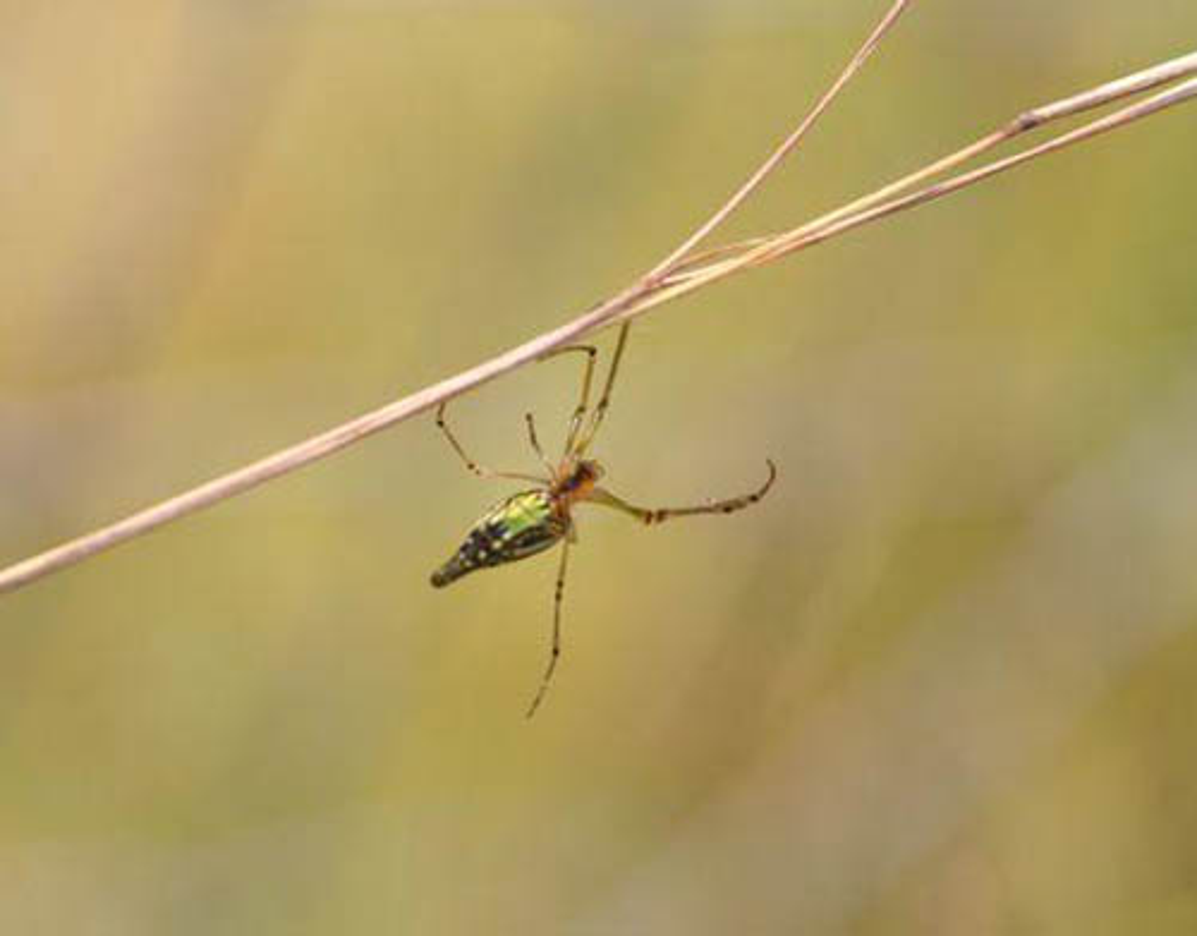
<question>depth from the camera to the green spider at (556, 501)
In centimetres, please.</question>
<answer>13.9 centimetres</answer>
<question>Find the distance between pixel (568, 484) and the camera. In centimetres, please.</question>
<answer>14.0 centimetres</answer>
